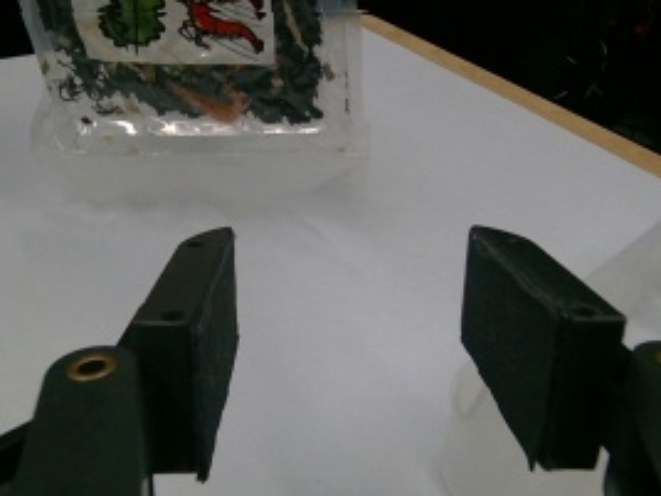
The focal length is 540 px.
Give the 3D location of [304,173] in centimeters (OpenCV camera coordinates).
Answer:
(-1.8, -5.2, 37.5)

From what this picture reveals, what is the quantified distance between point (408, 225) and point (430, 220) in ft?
0.055

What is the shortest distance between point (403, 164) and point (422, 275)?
0.383ft

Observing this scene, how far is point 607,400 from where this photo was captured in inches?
2.85

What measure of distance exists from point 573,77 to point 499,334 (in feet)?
6.240

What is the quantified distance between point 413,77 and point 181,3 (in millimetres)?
267

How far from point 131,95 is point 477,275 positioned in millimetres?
310

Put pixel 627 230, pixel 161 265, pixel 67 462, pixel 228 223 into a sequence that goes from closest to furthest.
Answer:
pixel 67 462
pixel 161 265
pixel 228 223
pixel 627 230

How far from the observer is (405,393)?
0.816 ft

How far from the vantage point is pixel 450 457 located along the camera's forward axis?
0.203 m

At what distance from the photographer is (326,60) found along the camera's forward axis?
0.332m

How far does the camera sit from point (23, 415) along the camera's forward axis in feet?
0.717

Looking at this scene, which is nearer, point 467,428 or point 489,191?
point 467,428

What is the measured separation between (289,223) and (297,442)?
145mm

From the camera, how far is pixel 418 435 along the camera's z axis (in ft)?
0.765

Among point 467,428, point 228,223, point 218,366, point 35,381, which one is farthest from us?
point 228,223

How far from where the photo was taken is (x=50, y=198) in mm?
326

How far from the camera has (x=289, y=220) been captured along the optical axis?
33.5 centimetres

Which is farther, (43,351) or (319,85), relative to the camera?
(319,85)

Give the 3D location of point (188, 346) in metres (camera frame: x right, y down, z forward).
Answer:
(-0.018, 0.013, 0.069)

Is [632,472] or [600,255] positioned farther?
[600,255]

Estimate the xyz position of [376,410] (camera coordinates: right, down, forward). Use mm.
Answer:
(20, 72, 240)

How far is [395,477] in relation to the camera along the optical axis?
21.9cm
